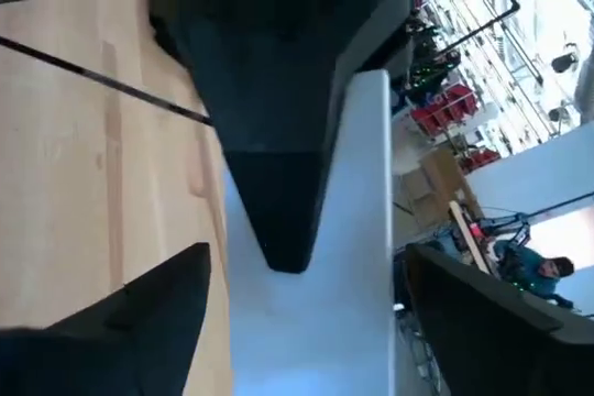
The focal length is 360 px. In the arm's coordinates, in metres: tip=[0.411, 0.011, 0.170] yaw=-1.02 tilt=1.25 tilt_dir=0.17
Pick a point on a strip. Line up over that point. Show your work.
Strip: pixel (365, 165)
Spot straight below the gripper: (315, 259)
Offset right in the image ≈ -0.013 m (measured parallel to the ground, though from here the point appears right of the landing spot)
Offset up in the image ≈ 0.013 m
Image right, in the arm's axes = (cos(yaw), sin(yaw)) = (cos(-1.02), sin(-1.02)) = (0.523, -0.852)
Image up, in the arm's axes = (-sin(yaw), cos(yaw)) = (0.852, 0.523)
Move = offset right · image right + offset up · image up = -0.013 · (0.523, -0.852) + 0.013 · (0.852, 0.523) = (0.004, 0.018) m
Target = tip + move = (0.411, 0.011) + (0.004, 0.018) = (0.415, 0.029) m
Distance to move = √(0.004² + 0.018²) = 0.018 m
Lined up already (within 0.02 m)? 0.018 < 0.02, so yes
